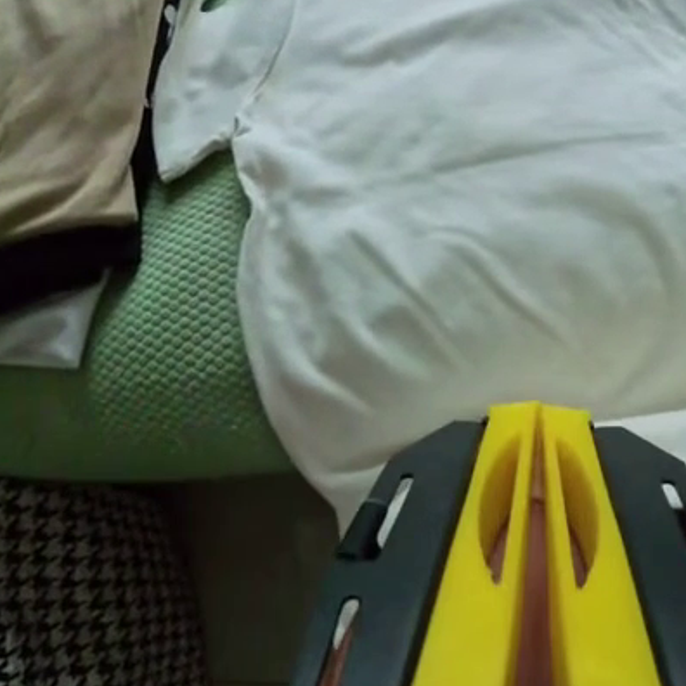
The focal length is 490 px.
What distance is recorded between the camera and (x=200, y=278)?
0.990ft

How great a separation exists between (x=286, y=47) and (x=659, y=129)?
0.869 feet

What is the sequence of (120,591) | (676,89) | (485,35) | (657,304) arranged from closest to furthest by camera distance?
(657,304) → (676,89) → (485,35) → (120,591)

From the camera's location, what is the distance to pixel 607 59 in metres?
0.26

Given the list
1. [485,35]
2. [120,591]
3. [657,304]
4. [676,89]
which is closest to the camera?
[657,304]

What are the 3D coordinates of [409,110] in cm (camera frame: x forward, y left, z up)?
(28.9, -3.1, 14.3)

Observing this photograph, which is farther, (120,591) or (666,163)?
(120,591)

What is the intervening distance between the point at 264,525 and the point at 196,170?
1.717 ft

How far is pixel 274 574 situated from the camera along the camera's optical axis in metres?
0.67

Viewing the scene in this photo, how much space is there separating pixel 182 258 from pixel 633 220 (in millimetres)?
258

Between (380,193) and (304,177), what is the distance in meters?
0.05

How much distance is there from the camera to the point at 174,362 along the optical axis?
11.85 inches

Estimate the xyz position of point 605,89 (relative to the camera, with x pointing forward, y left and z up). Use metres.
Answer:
(0.249, -0.140, 0.162)

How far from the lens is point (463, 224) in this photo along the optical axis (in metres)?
0.25

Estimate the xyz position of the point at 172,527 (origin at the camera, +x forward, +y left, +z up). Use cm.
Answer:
(74.4, 28.6, -26.7)

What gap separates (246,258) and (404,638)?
246 millimetres

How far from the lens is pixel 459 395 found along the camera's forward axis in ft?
0.81

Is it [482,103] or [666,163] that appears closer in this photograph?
[666,163]

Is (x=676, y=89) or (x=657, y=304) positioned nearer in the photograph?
(x=657, y=304)

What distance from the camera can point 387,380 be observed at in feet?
0.84

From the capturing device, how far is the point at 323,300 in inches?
10.59

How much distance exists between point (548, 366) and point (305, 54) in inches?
11.03

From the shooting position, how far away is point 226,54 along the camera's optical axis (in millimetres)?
364
